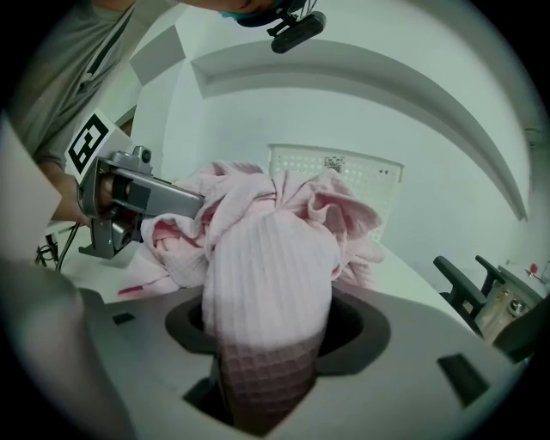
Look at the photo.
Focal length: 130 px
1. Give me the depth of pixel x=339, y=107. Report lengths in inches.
Looks like 16.1 inches.
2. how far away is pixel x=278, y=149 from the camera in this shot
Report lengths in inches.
10.9 inches or so.
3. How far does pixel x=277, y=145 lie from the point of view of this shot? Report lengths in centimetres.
Roughly 27.6 centimetres.
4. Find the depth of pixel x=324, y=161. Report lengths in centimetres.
Its depth is about 26.0 centimetres.
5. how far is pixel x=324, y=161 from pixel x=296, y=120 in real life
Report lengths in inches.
Somewhere around 13.6 inches.
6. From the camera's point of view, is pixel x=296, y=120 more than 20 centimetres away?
yep
